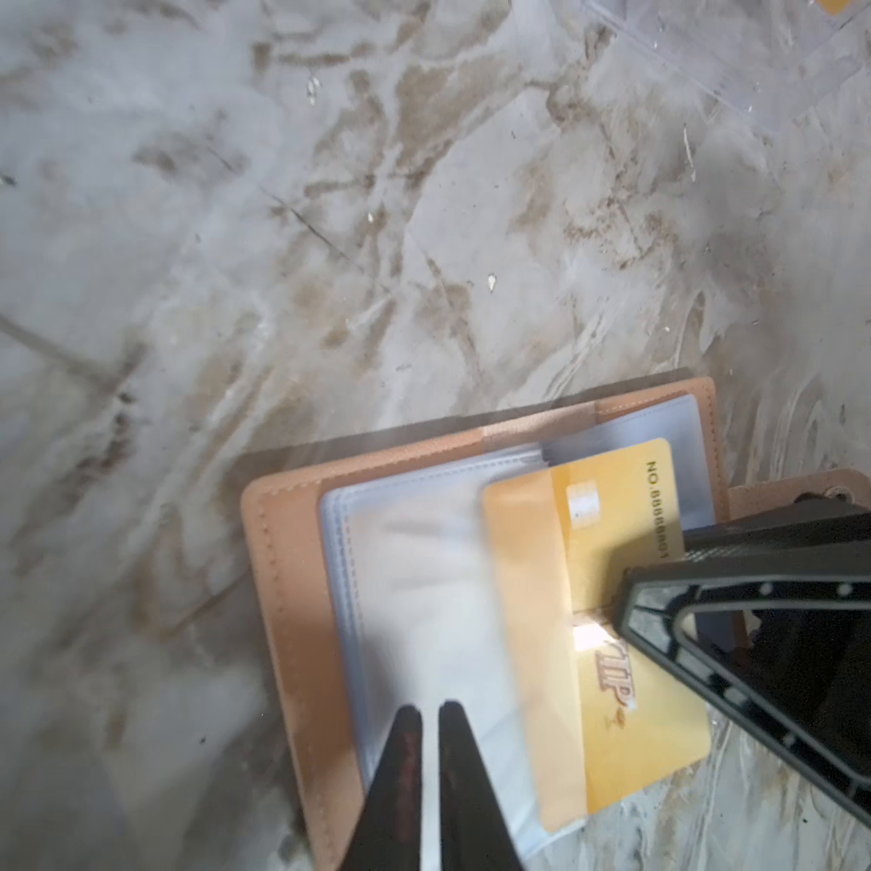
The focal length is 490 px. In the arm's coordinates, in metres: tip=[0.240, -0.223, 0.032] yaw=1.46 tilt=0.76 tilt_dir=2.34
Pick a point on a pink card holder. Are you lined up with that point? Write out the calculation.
Pink card holder: pixel (292, 603)
Where the gripper would land, going straight down: (399, 705)
Offset right in the image ≈ -0.024 m
Offset up in the image ≈ 0.022 m
Image right, in the arm's axes = (cos(yaw), sin(yaw)) = (cos(1.46), sin(1.46)) = (0.111, 0.994)
Image up, in the arm's axes = (-sin(yaw), cos(yaw)) = (-0.994, 0.111)
Move = offset right * image right + offset up * image up = -0.024 * (0.111, 0.994) + 0.022 * (-0.994, 0.111) = (-0.025, -0.021) m
Target = tip + move = (0.240, -0.223) + (-0.025, -0.021) = (0.215, -0.244) m
Distance to move = sqrt((-0.025)^2 + (-0.021)^2) = 0.033 m
Lined up (within 0.02 m)? 0.033 >= 0.02, so no
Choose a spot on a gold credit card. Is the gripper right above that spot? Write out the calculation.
Gold credit card: pixel (631, 724)
Where the gripper would land, going straight down: (399, 705)
Offset right in the image ≈ 0.062 m
Offset up in the image ≈ -0.013 m
Image right, in the arm's axes = (cos(yaw), sin(yaw)) = (cos(1.46), sin(1.46)) = (0.111, 0.994)
Image up, in the arm's axes = (-sin(yaw), cos(yaw)) = (-0.994, 0.111)
Move = offset right * image right + offset up * image up = 0.062 * (0.111, 0.994) + (-0.013) * (-0.994, 0.111) = (0.020, 0.060) m
Target = tip + move = (0.240, -0.223) + (0.020, 0.060) = (0.260, -0.163) m
Distance to move = sqrt(0.020^2 + 0.060^2) = 0.063 m
Lined up (within 0.02 m)? 0.063 >= 0.02, so no
